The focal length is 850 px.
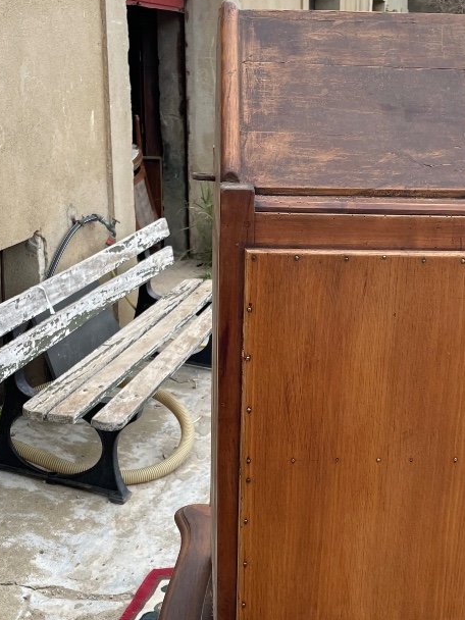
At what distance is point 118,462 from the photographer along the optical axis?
3.87 metres

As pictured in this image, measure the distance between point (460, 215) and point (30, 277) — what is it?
3348mm

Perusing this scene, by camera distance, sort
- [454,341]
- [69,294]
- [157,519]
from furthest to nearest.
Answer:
[69,294], [157,519], [454,341]

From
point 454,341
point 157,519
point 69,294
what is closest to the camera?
point 454,341

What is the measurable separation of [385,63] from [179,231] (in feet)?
19.3

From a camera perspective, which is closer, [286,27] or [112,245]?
[286,27]

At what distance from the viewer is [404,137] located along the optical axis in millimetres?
1575

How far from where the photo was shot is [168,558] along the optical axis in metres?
3.22

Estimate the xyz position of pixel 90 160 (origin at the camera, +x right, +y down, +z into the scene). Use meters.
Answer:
(-0.81, -0.85, 4.91)

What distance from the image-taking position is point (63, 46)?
14.7 feet

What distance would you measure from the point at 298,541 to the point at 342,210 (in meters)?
0.62

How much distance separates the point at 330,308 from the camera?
4.82 feet

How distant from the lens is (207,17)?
6.85 m

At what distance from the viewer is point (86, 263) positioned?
15.1 ft

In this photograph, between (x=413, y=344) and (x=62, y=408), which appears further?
(x=62, y=408)

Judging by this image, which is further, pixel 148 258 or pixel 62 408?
pixel 148 258

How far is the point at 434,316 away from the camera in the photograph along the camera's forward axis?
57.7 inches

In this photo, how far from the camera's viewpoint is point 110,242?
526cm

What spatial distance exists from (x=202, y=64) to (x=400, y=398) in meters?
5.93

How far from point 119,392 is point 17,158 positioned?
4.15ft

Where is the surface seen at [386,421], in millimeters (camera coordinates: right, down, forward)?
(277, 200, 1511)

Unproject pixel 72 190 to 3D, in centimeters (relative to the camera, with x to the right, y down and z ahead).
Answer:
(-88, -66, 473)

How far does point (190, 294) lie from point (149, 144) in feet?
8.17
